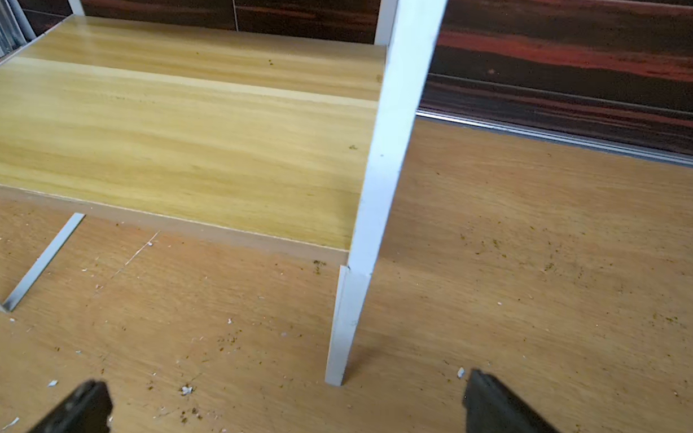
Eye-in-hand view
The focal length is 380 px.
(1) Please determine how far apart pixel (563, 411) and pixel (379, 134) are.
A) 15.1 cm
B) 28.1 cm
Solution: B
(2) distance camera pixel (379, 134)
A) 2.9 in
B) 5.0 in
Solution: B
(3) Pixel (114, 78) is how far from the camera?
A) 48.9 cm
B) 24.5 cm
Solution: B
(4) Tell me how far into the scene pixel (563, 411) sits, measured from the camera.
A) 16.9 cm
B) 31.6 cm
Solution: B
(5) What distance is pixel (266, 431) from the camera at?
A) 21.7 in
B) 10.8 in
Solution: B
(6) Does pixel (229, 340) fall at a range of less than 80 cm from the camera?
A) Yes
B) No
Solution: A
